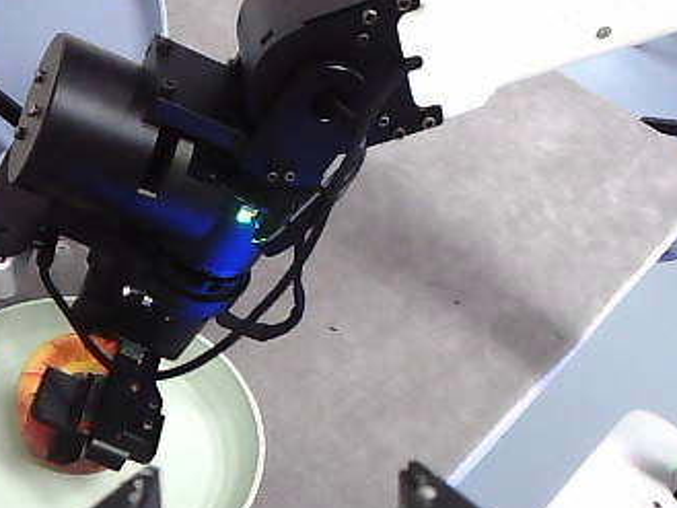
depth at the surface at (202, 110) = 36 cm
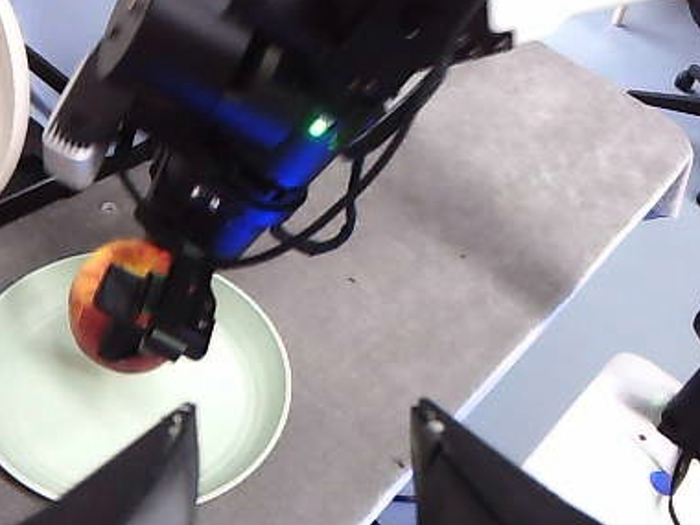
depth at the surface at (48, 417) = 50 cm
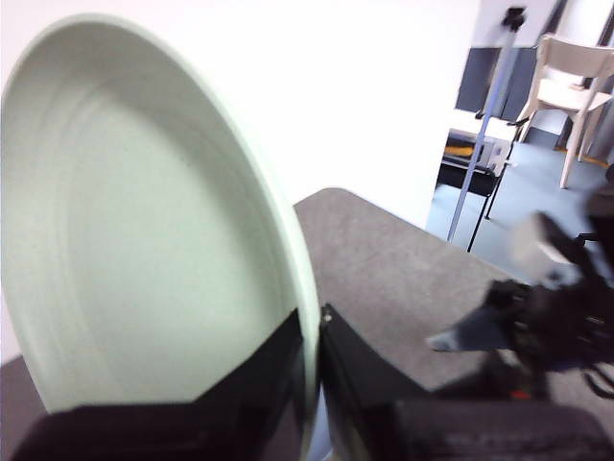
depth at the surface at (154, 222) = 18 cm
